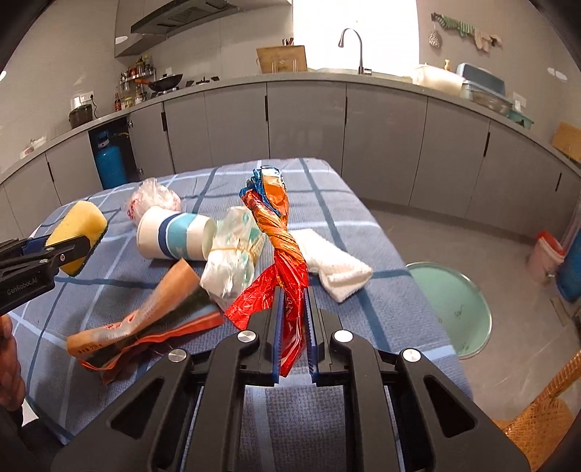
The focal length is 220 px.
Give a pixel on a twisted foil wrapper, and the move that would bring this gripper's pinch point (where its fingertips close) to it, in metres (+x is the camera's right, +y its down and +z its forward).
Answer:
(281, 236), offset (-0.007, -0.038, 0.018)

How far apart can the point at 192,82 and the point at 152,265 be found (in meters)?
1.665

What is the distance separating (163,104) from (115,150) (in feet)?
2.060

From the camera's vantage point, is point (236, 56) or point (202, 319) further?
point (236, 56)

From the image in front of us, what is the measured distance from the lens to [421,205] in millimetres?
1155

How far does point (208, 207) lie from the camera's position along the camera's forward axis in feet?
1.173

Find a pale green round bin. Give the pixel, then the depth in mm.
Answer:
[454, 309], 368 mm

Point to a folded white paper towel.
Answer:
(334, 269)

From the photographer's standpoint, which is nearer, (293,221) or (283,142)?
(293,221)

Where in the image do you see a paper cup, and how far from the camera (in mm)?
(174, 236), 225 mm

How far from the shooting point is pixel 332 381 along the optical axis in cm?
6.1

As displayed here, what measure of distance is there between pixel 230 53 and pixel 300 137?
1.137 m

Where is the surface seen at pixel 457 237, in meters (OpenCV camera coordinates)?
(0.986, -0.004, 1.060)

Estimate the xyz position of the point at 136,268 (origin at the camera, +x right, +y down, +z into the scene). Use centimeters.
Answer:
(-20.3, 3.9, 24.3)

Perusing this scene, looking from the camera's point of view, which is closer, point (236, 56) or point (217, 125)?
point (217, 125)

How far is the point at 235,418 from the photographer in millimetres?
41

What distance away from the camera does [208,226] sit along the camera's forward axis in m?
0.243

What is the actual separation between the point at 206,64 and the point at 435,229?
7.163 ft

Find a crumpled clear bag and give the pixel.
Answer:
[153,200]

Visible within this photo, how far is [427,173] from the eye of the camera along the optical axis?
3.397ft

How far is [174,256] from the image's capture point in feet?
0.765

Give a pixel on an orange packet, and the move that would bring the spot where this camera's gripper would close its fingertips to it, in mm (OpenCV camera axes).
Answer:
(145, 320), offset (-118, 29, 15)

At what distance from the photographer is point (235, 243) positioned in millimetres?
239
